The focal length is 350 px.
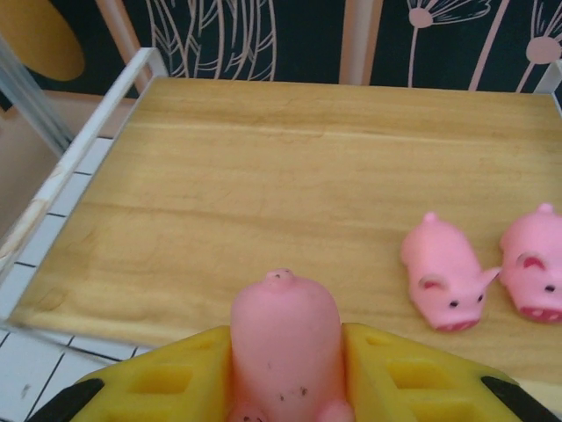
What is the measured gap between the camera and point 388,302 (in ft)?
0.53

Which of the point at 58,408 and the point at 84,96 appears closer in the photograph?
the point at 58,408

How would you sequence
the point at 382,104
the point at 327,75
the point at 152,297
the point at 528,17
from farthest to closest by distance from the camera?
the point at 327,75
the point at 528,17
the point at 382,104
the point at 152,297

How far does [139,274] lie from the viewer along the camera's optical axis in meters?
0.18

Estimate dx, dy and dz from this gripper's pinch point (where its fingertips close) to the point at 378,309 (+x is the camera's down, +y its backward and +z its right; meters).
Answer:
(0.009, -0.066, 0.043)

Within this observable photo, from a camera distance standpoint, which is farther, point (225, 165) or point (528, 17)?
point (528, 17)

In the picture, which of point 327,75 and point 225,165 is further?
point 327,75

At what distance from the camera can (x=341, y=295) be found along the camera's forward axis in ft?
0.54

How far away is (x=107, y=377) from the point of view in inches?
2.54

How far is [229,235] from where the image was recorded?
0.19m

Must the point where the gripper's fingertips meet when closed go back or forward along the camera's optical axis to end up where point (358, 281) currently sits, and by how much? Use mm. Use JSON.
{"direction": "forward", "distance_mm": 74}

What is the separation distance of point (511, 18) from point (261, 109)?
1.123 feet

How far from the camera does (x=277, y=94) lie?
9.92 inches

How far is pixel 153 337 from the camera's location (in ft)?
0.52

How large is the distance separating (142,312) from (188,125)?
5.19 inches

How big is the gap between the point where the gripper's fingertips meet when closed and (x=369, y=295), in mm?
80

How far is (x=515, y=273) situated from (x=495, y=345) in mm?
32

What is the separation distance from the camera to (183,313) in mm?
164

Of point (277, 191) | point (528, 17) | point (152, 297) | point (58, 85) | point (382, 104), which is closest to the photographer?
point (152, 297)

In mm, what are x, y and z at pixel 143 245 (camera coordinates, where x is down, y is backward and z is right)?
(17, -187, -74)

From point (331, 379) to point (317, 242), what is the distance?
0.341ft

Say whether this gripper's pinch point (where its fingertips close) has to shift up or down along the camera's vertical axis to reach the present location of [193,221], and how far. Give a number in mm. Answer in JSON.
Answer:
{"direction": "up", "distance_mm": 30}

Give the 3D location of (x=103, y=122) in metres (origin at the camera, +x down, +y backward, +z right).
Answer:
(-0.056, -0.211, -0.109)

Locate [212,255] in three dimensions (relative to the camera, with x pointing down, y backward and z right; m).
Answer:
(0.021, -0.181, -0.036)

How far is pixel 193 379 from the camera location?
0.210ft

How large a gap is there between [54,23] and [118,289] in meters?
0.56

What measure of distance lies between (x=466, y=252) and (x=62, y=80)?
2.382 ft
